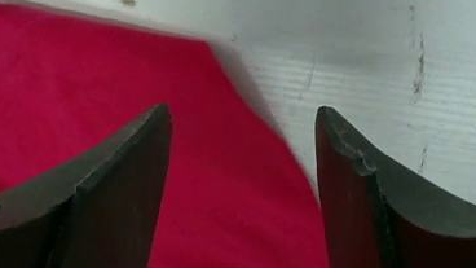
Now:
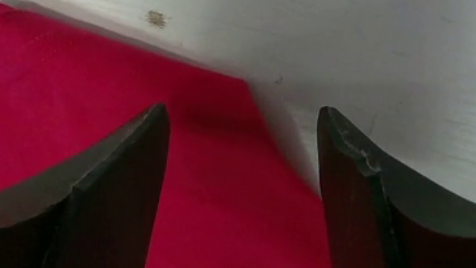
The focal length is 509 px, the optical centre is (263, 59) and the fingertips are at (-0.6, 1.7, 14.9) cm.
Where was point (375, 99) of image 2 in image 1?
[311, 42]
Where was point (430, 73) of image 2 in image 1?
[351, 15]
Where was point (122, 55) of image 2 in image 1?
[101, 33]
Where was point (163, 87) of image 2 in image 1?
[140, 57]
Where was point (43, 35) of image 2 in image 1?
[30, 25]
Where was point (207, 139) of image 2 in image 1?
[180, 97]
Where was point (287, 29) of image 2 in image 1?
out of view
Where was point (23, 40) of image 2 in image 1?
[13, 32]
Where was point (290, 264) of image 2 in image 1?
[262, 200]
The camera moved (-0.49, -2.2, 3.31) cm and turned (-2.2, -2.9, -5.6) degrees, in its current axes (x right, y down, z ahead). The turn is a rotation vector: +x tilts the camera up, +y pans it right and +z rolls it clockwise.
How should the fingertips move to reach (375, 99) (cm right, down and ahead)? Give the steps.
In image 1: (311, 42)
Lens distortion: small
Without the rotation = (311, 42) rotated by (2.2, 2.9, 5.6) degrees = (340, 28)
Parallax in y = 28 - 99 = -71 px
Pixels from centre = 28 - 59 = -31 px
Depth = (focal length * move down - pixels from centre * move ahead) / parallax = (509 * (-2.2) - (-31) * 3.31) / (-71) = (-1119.8 - (-102.61)) / (-71) = -1017.19 / (-71) = 14.3 cm
Right of the camera = (x - centre x) * depth / focal length = (375 - 263) * 14.3 / 509 = 3.1 cm
Down from the camera = (y - centre y) * depth / focal length = (99 - 59) * 14.3 / 509 = 1.1 cm
Offset = (right, down, depth) - fingertips = (3.1, 1.1, 14.3) - (-0.6, 1.7, 14.9) = (3.7, -0.6, -0.6) cm
Between the fingers? maybe
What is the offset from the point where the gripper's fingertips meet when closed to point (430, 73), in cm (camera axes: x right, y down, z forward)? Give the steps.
In image 1: (351, 15)
Lens distortion: small
Without the rotation = (351, 15) rotated by (2.2, 2.9, 5.6) degrees = (383, 5)
Parallax in y = 5 - 73 = -68 px
Pixels from centre = 5 - 59 = -54 px
Depth = (focal length * move down - pixels from centre * move ahead) / parallax = (509 * (-2.2) - (-54) * 3.31) / (-68) = (-1119.8 - (-178.74)) / (-68) = -941.06 / (-68) = 13.8 cm
Right of the camera = (x - centre x) * depth / focal length = (430 - 263) * 13.8 / 509 = 4.5 cm
Down from the camera = (y - centre y) * depth / focal length = (73 - 59) * 13.8 / 509 = 0.4 cm
Offset = (right, down, depth) - fingertips = (4.5, 0.4, 13.8) - (-0.6, 1.7, 14.9) = (5.1, -1.3, -1.1) cm
Between the fingers? no
